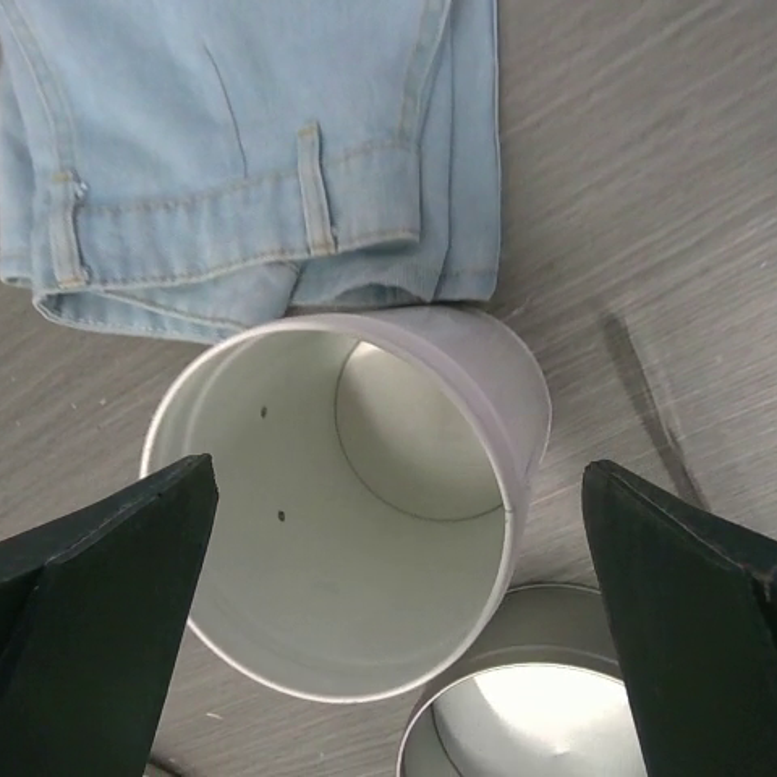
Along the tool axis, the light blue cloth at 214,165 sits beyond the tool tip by 19 centimetres.
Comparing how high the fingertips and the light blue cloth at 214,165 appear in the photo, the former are lower.
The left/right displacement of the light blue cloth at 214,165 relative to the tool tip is 9 centimetres left.
